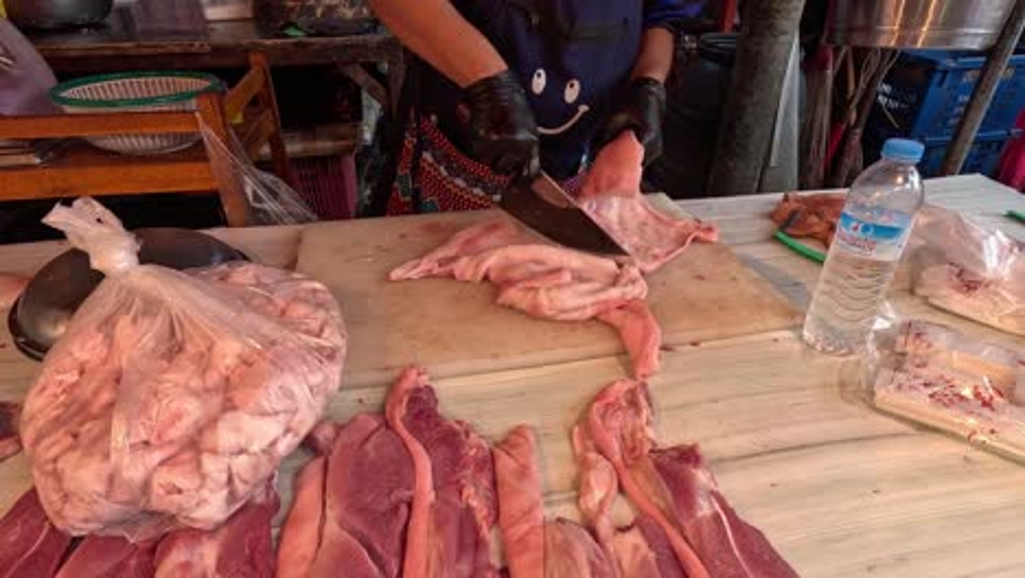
[request] Determine the physical width of the plastic bottle of water.
[reply] 0.074 meters.
[request] Estimate the distance between the camera and the plastic bag of meat seen at column 174, row 388.
[reply] 0.684 meters.
[request] The plastic bottle of water — depth?
[reply] 0.859 meters.
